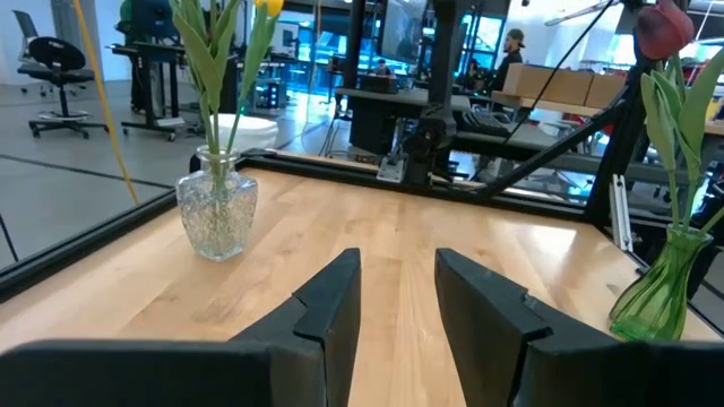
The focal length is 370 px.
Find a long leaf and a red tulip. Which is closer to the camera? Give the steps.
Long leaf: at (660, 136), depth ≈ 34.3 cm
Red tulip: at (664, 32), depth ≈ 29.0 cm
Compare the depths: 29.0 < 34.3
Closer to the camera: red tulip
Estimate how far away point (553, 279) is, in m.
0.49
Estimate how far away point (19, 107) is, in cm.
462.5
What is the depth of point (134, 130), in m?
4.67
